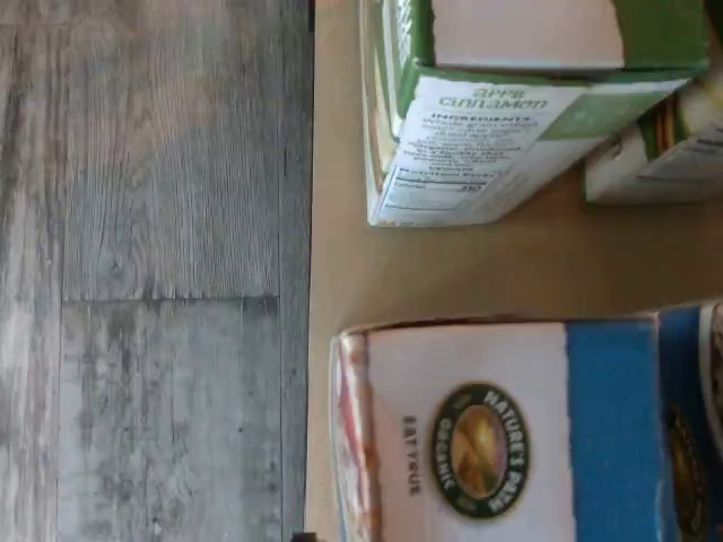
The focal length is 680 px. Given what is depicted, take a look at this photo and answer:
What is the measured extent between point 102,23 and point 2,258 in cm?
16.2

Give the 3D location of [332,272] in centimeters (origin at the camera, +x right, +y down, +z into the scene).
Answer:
(-2.0, -0.5, 34.6)

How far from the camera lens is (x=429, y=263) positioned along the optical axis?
1.132 feet

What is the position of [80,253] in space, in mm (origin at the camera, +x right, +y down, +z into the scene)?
(-180, -18, 424)

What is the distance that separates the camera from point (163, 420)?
416 millimetres

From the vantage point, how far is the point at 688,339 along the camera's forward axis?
0.246 m

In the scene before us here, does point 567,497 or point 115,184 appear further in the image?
point 115,184

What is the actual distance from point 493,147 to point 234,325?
0.264 metres

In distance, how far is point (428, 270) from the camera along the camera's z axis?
1.132ft

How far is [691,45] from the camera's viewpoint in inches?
5.91

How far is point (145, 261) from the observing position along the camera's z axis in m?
0.425

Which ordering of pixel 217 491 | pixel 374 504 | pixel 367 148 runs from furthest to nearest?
pixel 217 491 → pixel 367 148 → pixel 374 504

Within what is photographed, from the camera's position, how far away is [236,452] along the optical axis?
0.415 metres

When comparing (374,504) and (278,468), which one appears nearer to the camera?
(374,504)

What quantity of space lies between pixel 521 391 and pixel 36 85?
1.340 ft

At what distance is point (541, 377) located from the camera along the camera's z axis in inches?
5.67

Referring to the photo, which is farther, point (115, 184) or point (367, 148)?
point (115, 184)

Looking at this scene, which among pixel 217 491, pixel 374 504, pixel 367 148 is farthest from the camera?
pixel 217 491

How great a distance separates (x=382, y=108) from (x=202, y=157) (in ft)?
0.805

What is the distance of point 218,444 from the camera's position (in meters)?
0.415

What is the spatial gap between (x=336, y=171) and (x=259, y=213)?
9.6 centimetres

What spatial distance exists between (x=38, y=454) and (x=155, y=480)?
72 millimetres

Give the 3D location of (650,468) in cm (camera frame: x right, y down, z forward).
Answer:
(5.8, 3.9, 14.4)
